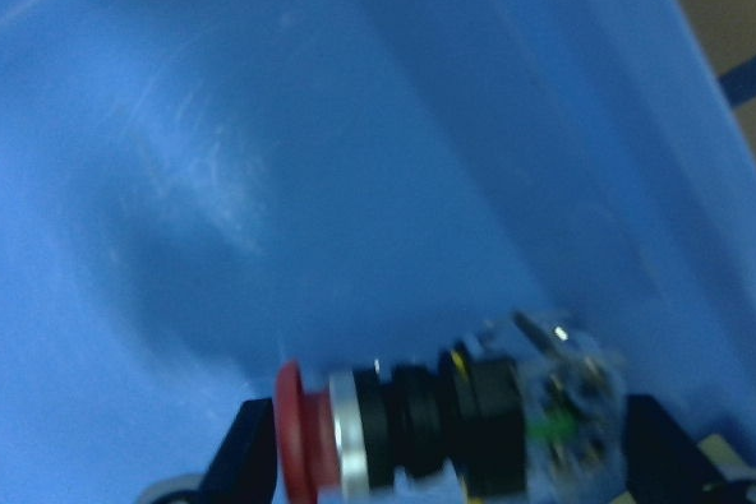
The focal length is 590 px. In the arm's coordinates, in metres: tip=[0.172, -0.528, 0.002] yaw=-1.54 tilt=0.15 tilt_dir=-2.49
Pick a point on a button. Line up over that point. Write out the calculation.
Button: pixel (447, 440)
Spot straight below the gripper: (444, 412)
Gap right in the image ~ -0.004 m
Gap up in the image ~ 0.011 m (measured in the arm's xy plane; from this camera angle, the point appears below the landing spot)
Image right, in the arm's axes = (cos(yaw), sin(yaw)) = (cos(-1.54), sin(-1.54)) = (0.031, -1.000)
Image up, in the arm's axes = (-sin(yaw), cos(yaw)) = (1.000, 0.031)
Move = gap right * image right + gap up * image up = -0.004 * (0.031, -1.000) + 0.011 * (1.000, 0.031) = (0.011, 0.004) m
Goal = tip + move = (0.172, -0.528) + (0.011, 0.004) = (0.183, -0.524) m
Distance to move = sqrt(0.011**2 + 0.004**2) = 0.012 m
Lined up before moving (within 0.02 m)? 0.012 < 0.02, so yes
